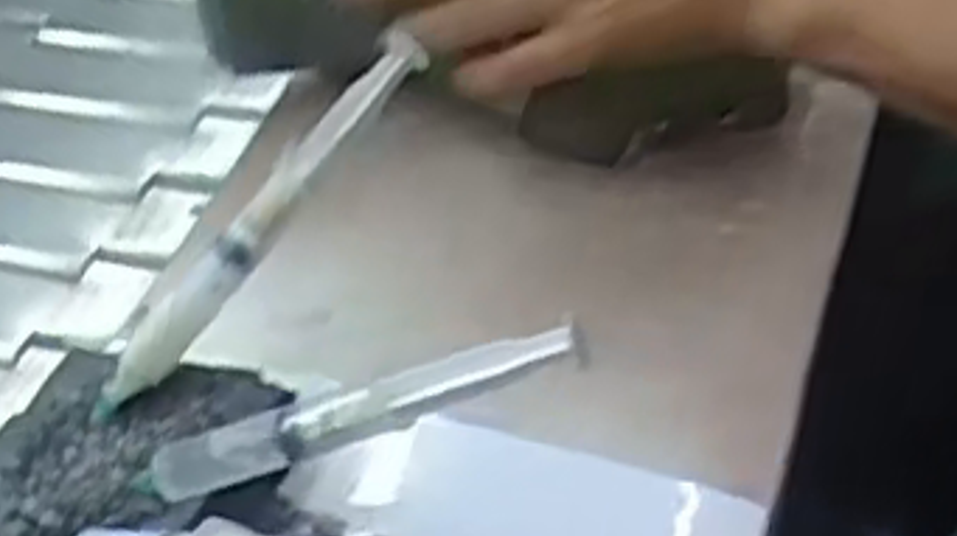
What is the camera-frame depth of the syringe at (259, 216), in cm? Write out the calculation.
Opposite edges: (411, 40), (99, 412)
True size across the line of sight ≈ 15.8 cm
Apparent size = √((411 - 99)² + (412 - 40)²) = 486 px
Focal length ≈ 1630 px
Distance = focal length × true size / apparent size = 1630 × 15.8 / 486 = 53.0 cm
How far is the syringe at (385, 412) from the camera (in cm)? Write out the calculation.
Opposite edges: (142, 484), (580, 341)
True size across the line of sight ≈ 13.1 cm
Apparent size = √((580 - 142)² + (484 - 341)²) = 461 px
Distance = focal length × true size / apparent size = 1630 × 13.1 / 461 = 46.3 cm
